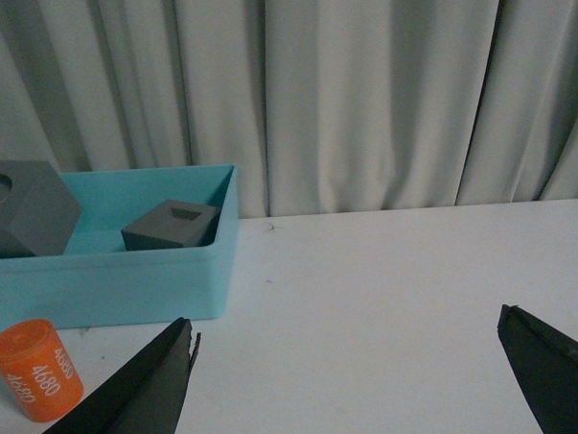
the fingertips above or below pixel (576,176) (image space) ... below
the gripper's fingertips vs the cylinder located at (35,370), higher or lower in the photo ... higher
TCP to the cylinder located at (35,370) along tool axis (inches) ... 5.3
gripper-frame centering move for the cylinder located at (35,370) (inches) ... left 8.8 and down 7.1
